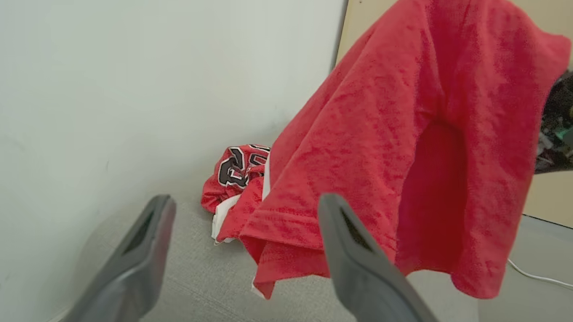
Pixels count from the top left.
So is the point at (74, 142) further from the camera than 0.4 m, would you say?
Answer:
yes
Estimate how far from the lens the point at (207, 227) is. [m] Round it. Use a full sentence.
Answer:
From where the picture was taken, the point at (207, 227) is about 0.50 m away.
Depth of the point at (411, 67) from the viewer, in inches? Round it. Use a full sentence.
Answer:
The camera sees the point at (411, 67) at a depth of 8 in.
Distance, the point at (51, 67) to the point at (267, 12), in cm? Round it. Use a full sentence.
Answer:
The Euclidean distance from the point at (51, 67) to the point at (267, 12) measures 66 cm.
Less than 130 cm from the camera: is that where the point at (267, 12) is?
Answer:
yes
